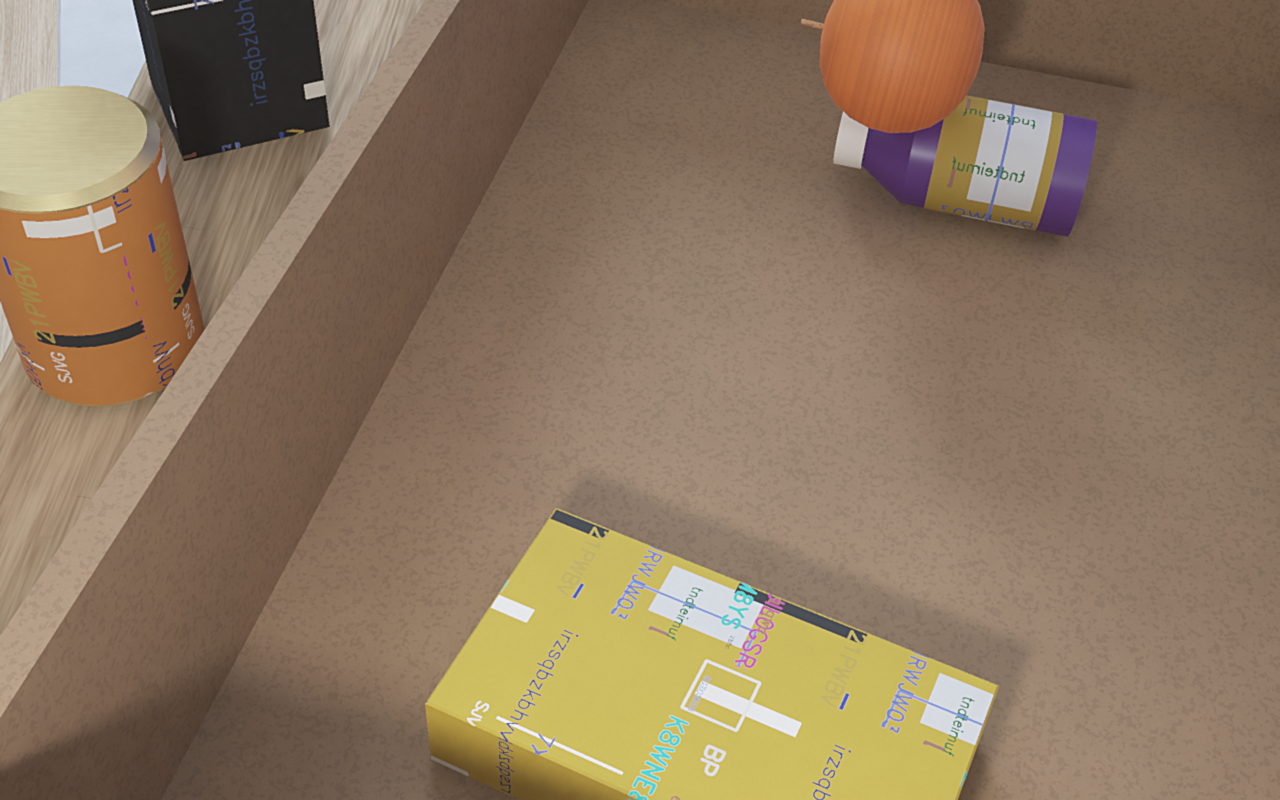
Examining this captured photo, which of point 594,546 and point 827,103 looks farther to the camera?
point 827,103

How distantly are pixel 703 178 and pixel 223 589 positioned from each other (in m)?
0.326

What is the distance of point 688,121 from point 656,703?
361 millimetres

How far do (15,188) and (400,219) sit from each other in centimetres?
14.3

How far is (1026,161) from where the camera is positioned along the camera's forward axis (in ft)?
2.257

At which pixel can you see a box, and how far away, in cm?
(690, 689), 50.4 cm

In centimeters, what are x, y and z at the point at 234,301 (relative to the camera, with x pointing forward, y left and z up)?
(50.3, 13.2, 3.2)

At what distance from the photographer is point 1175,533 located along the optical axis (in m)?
0.605

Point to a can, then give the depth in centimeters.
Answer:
(92,247), 56.8 centimeters

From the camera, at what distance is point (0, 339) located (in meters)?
1.929

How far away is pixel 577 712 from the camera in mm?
497

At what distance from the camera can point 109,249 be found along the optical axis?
0.572m

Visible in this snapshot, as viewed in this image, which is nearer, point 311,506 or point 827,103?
point 311,506

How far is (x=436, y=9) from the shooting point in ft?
2.044

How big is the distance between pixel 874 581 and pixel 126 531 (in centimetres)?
27.5

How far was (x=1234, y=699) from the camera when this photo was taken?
0.554 metres

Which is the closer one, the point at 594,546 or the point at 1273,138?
the point at 594,546

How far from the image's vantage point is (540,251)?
0.702m

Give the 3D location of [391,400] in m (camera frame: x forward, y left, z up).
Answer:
(0.635, 0.102, 0.000)
